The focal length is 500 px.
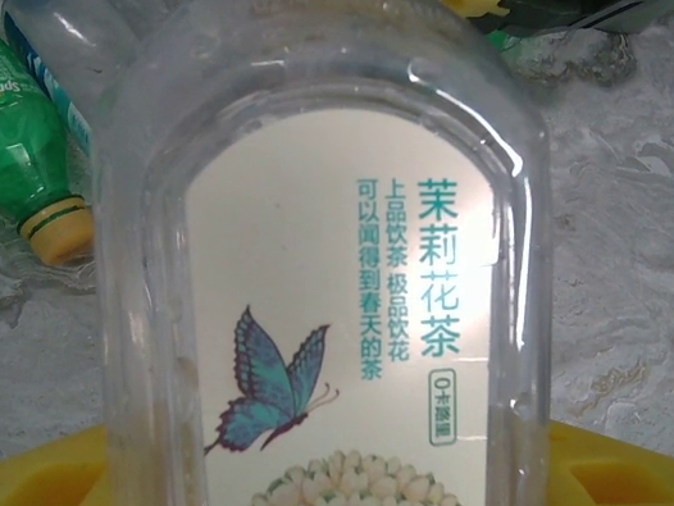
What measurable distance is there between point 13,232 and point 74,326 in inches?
2.27

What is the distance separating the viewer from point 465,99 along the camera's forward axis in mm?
62

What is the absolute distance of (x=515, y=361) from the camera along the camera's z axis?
6.2cm

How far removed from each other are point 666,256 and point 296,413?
0.424m

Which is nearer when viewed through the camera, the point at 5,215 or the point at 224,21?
the point at 224,21

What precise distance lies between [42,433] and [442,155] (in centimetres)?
22.8

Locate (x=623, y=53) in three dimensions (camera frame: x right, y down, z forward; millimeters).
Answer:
(281, -196, 492)

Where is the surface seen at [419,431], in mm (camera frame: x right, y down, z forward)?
(9, 20, 57)

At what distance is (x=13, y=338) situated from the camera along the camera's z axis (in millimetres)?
225

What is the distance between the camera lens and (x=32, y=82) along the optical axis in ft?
0.749

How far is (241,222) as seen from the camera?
2.15 inches

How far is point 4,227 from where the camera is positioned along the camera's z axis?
24.3cm

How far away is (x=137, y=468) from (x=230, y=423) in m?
0.014

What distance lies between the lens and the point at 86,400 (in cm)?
22.5

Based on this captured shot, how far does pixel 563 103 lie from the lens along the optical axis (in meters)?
0.427

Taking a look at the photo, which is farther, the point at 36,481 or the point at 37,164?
the point at 37,164

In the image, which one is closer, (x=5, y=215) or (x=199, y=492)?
(x=199, y=492)

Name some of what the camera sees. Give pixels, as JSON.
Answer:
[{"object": "clear tea bottle", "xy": [322, 261]}]
